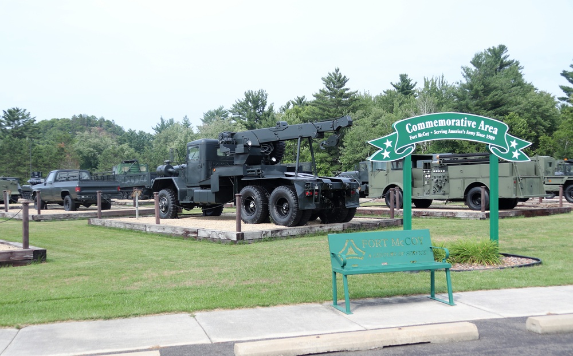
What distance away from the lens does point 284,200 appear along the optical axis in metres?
14.9

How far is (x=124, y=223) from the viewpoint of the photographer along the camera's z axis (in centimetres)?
1611

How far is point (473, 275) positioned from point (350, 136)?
141 ft

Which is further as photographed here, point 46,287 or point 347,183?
point 347,183

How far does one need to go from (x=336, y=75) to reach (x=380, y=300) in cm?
4991

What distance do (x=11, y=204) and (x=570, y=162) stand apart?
30630 millimetres

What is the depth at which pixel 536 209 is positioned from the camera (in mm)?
18750

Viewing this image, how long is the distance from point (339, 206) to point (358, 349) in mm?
10577

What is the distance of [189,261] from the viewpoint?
980cm

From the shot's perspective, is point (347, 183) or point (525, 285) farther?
point (347, 183)

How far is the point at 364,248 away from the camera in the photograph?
6695 mm

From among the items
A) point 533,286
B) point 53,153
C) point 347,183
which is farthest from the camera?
point 53,153

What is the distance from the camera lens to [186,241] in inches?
514

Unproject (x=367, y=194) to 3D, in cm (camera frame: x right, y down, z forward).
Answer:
(408, 85, 2809)

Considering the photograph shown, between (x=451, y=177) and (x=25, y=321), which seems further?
(x=451, y=177)

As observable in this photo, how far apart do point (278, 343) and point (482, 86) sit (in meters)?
48.9

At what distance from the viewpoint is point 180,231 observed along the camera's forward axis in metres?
13.7

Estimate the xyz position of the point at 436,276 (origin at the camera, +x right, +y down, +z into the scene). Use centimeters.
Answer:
(218, 143, 810)

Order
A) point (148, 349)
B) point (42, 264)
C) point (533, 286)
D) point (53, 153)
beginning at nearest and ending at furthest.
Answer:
point (148, 349) < point (533, 286) < point (42, 264) < point (53, 153)

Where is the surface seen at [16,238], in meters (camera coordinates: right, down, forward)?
(-6.66, 1.49, 13.80)

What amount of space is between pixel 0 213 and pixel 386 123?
38.6 m

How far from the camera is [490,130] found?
9477 millimetres

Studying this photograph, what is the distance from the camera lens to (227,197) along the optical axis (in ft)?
55.1
